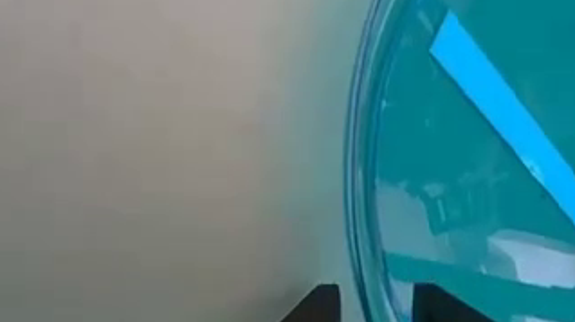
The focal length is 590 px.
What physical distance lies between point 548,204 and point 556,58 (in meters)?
0.040

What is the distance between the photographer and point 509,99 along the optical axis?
0.147 metres

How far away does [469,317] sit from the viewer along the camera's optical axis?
0.086m

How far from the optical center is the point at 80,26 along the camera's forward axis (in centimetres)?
9.2

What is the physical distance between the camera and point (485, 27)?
5.56 inches

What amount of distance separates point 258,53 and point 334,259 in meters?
0.045

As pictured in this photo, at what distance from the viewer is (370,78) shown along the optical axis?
0.412ft

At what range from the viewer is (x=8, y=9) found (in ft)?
0.284

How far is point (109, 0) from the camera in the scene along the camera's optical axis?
0.311ft

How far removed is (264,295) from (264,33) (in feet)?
0.165

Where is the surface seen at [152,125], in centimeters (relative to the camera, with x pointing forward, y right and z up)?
(10.0, -2.2, 0.6)

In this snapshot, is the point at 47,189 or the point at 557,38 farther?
the point at 557,38

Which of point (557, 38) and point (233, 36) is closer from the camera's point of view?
point (233, 36)

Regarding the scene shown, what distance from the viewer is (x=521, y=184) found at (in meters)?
0.151

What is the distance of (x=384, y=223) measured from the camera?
0.128m

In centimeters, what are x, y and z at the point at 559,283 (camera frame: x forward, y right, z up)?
(16.6, 8.1, -3.6)

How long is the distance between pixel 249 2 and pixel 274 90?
0.017 metres

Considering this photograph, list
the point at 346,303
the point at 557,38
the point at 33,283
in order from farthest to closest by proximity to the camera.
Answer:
1. the point at 557,38
2. the point at 346,303
3. the point at 33,283

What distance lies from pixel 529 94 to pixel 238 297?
0.094 m

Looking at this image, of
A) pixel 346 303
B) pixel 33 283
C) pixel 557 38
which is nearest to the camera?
pixel 33 283

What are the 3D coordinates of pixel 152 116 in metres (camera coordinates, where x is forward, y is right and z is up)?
(0.099, -0.022, 0.007)

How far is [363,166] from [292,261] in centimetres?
2.6

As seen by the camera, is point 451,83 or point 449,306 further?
point 451,83
